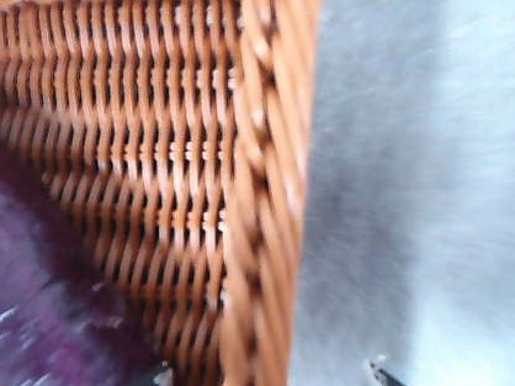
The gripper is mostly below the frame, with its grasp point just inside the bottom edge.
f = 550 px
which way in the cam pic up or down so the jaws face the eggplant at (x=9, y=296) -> Up.
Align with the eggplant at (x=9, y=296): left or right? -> Left.
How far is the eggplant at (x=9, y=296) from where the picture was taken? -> Approximately 15.2 cm.
